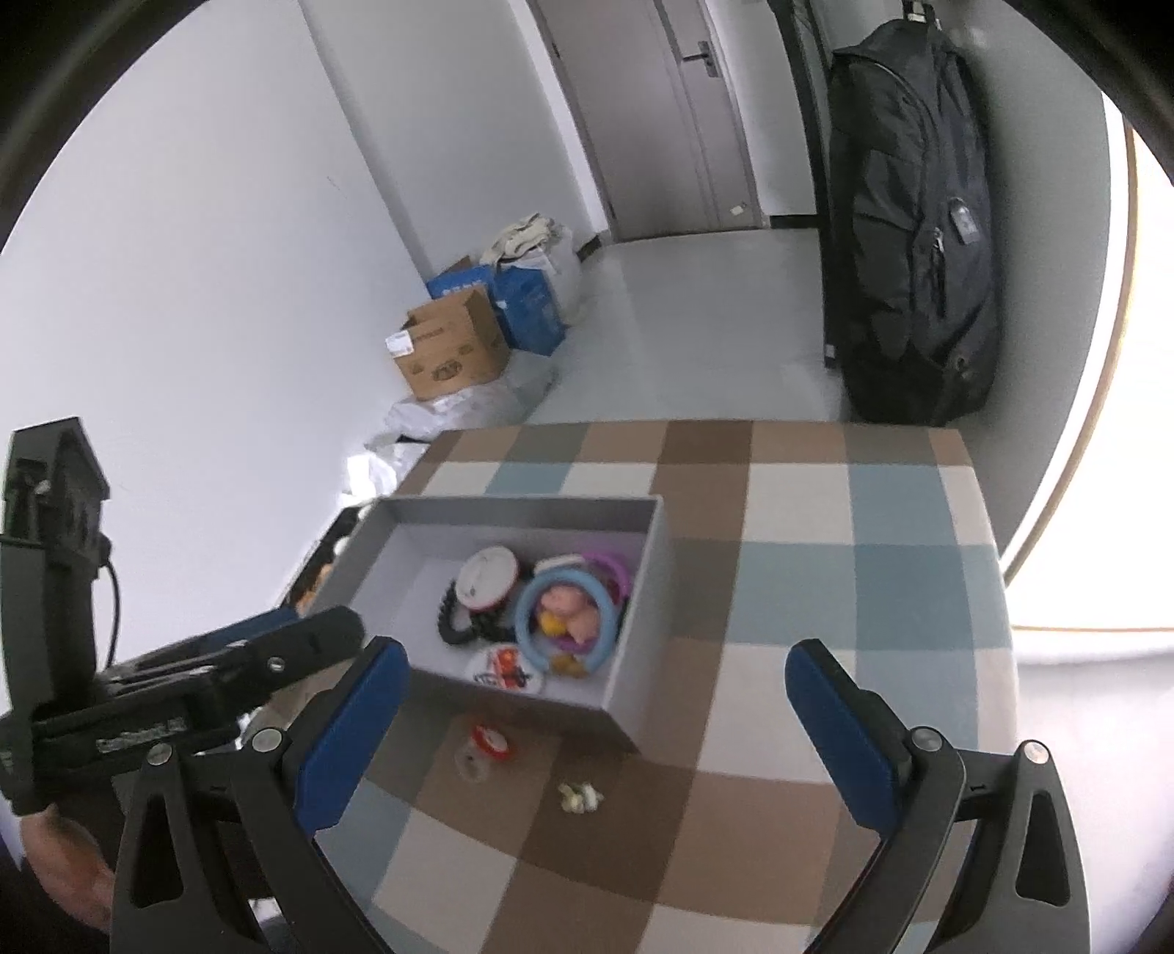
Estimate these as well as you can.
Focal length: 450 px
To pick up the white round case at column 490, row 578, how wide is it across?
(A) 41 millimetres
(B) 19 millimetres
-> A
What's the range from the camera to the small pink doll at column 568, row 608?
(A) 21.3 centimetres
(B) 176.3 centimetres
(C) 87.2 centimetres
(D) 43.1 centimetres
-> A
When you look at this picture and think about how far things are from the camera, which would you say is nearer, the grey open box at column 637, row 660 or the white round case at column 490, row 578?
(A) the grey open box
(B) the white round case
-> A
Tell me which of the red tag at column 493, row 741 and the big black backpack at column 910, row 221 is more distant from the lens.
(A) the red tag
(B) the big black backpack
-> B
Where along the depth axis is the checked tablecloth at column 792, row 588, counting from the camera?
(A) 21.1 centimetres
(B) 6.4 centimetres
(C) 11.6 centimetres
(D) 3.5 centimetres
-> A
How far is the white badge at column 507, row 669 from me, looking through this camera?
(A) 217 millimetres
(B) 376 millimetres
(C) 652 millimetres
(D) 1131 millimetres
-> A
